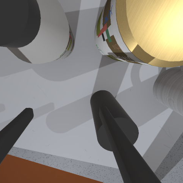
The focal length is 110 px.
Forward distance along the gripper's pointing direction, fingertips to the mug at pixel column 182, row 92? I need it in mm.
Approximately 23 millimeters

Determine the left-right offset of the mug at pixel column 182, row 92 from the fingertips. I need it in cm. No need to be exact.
14 centimeters to the right

